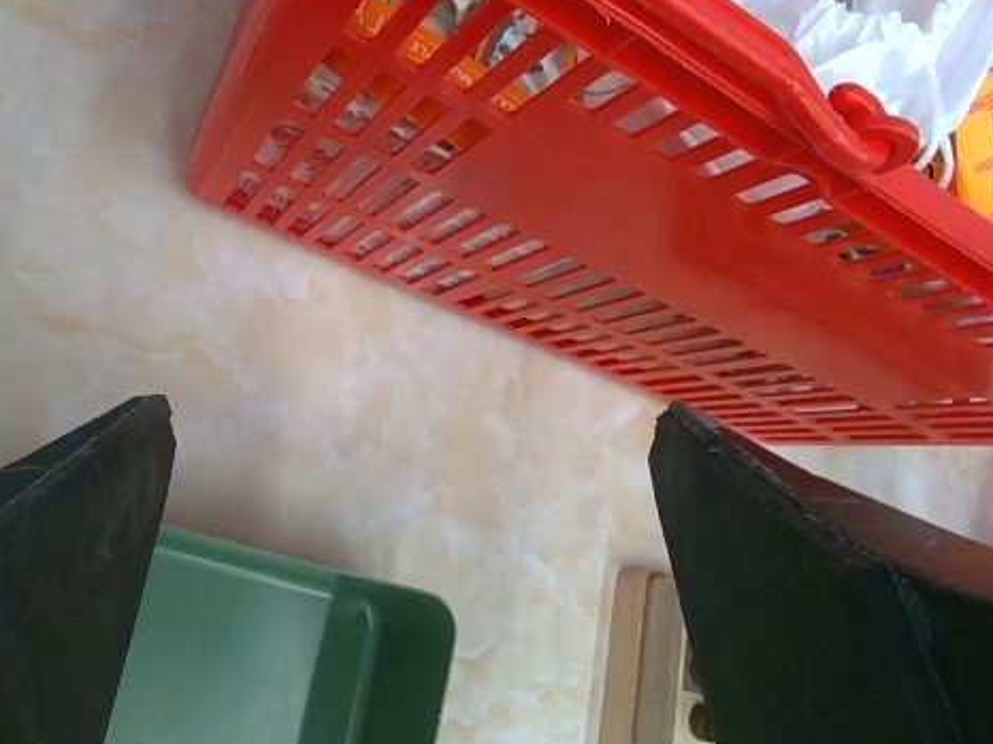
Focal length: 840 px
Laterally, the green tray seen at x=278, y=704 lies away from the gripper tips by 5.0cm left.
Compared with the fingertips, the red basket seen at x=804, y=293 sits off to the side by 14.4cm right.
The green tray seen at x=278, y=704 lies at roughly 32.9cm from the camera.
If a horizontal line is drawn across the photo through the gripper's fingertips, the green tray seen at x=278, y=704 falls below it.
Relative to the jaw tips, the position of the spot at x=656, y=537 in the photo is lower.
